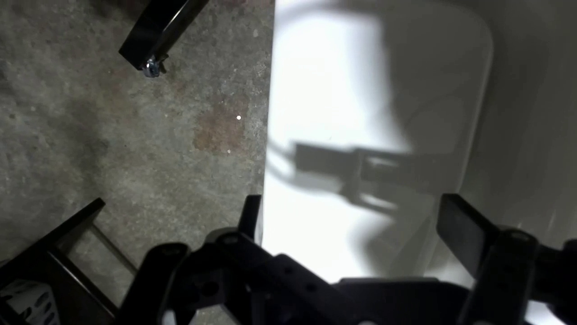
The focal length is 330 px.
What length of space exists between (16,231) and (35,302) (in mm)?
284

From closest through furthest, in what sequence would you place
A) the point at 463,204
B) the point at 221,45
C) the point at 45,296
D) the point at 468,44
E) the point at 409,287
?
1. the point at 409,287
2. the point at 463,204
3. the point at 468,44
4. the point at 221,45
5. the point at 45,296

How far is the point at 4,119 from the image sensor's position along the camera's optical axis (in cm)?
116.4

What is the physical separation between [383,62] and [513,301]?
0.127 metres

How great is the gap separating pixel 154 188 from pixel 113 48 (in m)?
0.479

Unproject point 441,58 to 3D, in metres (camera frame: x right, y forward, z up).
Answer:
(0.076, 0.167, 0.053)

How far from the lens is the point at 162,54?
102.0 centimetres

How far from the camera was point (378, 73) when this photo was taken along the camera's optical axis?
0.572 ft

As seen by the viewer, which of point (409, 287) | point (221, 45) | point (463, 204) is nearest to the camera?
point (409, 287)

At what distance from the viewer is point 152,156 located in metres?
1.154

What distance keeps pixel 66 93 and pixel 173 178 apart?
0.453m

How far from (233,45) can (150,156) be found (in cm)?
47.9

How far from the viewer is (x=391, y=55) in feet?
0.561

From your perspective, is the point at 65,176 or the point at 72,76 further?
the point at 65,176

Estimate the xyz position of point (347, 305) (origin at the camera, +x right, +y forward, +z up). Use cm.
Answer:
(1.3, 7.5, -3.2)

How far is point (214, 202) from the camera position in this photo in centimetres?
118.3

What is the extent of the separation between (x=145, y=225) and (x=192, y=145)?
0.366 m

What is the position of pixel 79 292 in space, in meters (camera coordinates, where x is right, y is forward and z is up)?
(-0.846, 1.322, -0.511)

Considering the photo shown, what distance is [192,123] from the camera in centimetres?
111.1

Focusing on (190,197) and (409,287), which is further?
(190,197)

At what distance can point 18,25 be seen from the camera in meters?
1.071

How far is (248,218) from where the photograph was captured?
0.431 ft
